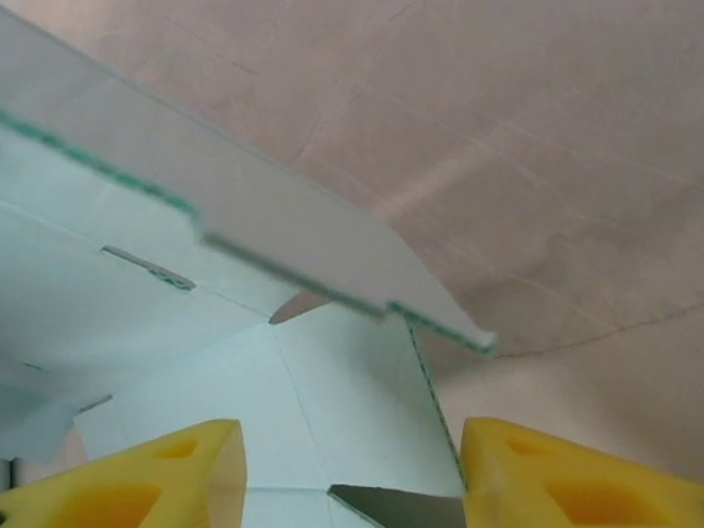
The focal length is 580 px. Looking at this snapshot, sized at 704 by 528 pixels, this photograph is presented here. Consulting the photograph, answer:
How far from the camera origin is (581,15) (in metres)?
0.095

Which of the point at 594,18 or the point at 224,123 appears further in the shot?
the point at 224,123

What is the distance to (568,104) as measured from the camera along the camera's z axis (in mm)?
98

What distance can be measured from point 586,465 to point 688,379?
28mm

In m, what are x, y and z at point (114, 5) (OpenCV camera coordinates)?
(-0.097, -0.106, 0.227)

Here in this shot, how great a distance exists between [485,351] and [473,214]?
2.8 centimetres

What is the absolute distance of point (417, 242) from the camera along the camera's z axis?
0.125 metres

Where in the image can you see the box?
[70,288]

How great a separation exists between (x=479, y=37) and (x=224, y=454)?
87 mm

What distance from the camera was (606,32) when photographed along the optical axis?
92mm

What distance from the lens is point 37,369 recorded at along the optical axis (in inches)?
8.88

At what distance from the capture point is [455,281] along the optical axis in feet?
0.390

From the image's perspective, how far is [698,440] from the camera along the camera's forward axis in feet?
0.293

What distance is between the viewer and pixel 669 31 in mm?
86

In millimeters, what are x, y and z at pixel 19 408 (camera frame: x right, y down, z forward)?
(-149, 65, 257)

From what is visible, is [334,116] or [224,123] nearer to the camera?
[334,116]

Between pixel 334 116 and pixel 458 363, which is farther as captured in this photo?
pixel 334 116

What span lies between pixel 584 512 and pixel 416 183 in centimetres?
7.1
